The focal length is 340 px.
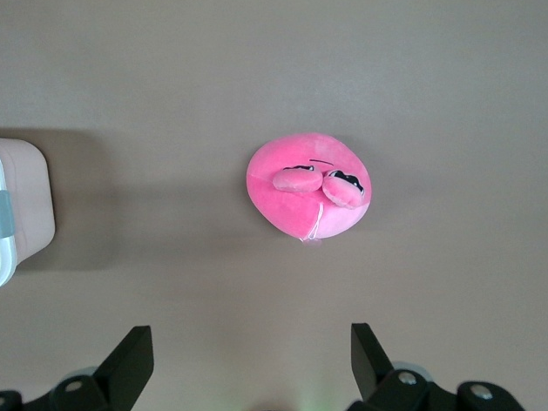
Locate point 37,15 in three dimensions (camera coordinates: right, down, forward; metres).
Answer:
(-0.376, -0.302, 0.533)

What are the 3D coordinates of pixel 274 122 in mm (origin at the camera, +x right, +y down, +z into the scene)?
(0, -138, 561)

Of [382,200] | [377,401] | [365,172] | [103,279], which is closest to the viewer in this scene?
[377,401]

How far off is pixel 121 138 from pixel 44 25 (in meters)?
0.21

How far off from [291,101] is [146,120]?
0.24 m

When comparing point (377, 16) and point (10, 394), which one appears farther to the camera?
point (377, 16)

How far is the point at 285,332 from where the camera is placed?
646 millimetres

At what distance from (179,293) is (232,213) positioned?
0.619 ft

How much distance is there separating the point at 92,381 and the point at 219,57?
52.4 centimetres

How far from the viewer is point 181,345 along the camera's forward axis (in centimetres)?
65.8

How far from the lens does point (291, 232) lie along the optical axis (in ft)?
1.61

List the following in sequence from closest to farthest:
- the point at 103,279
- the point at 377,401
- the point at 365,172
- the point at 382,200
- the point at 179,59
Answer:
the point at 377,401, the point at 365,172, the point at 179,59, the point at 382,200, the point at 103,279

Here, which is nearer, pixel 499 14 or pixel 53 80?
pixel 499 14

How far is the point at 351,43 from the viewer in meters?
0.53

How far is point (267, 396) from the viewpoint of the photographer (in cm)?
67.9

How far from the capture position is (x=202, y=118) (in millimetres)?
562

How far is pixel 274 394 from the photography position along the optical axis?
26.69 inches

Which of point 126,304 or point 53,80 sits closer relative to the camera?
point 53,80

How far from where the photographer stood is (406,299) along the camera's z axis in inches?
24.54

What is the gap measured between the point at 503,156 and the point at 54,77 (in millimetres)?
759

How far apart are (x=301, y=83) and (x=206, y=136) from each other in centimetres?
17.9

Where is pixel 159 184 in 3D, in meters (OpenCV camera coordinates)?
(-0.199, -0.037, 0.588)

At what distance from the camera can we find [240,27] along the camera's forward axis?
53.0cm
